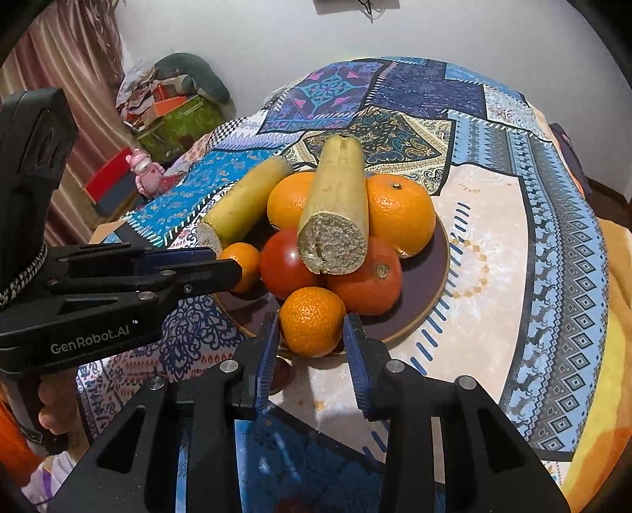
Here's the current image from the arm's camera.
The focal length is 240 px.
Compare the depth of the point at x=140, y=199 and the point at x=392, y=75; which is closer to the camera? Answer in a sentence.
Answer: It looks like the point at x=392, y=75 is nearer.
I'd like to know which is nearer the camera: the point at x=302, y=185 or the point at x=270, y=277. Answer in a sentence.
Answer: I'd say the point at x=270, y=277.
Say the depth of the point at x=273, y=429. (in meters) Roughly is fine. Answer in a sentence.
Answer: I'd estimate 0.12 m.
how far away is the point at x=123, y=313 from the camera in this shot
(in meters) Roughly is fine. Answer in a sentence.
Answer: Its depth is about 0.06 m.
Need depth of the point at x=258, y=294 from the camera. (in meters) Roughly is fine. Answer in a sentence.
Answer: Its depth is about 0.18 m.
